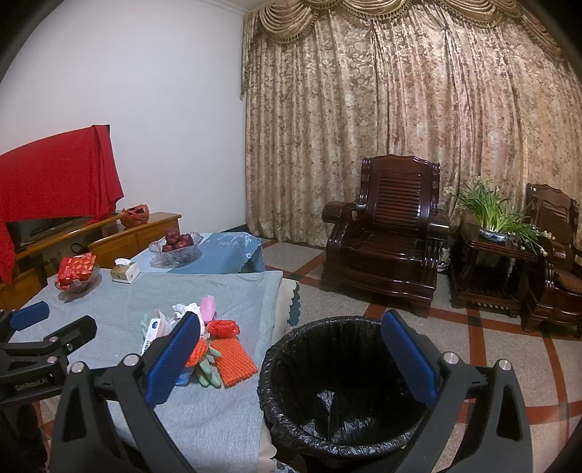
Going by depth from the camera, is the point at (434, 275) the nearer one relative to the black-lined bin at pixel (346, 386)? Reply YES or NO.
NO
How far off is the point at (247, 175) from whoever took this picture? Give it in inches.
110.9 in
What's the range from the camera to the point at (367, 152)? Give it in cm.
190.7 cm
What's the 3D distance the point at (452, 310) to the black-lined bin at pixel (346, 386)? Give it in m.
1.225 m
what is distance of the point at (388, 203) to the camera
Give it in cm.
176.3 cm
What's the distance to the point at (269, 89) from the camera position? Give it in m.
2.276 m
